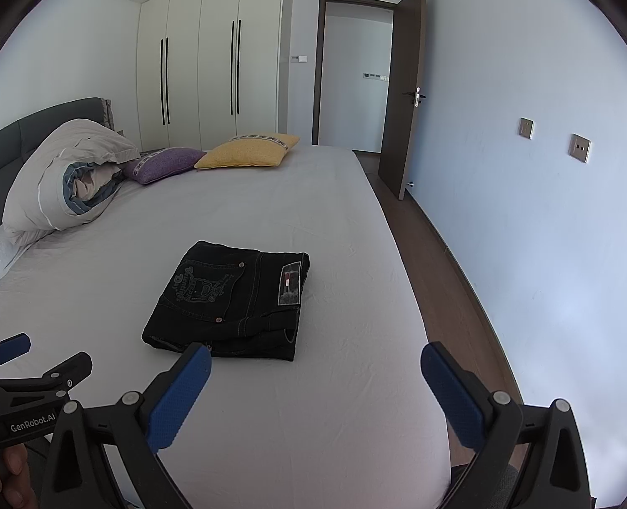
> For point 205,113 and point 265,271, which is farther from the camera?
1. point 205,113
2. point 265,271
1
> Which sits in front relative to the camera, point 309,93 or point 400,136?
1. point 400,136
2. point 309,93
1
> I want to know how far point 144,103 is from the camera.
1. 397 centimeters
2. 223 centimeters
2
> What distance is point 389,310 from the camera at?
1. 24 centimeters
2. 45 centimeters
2
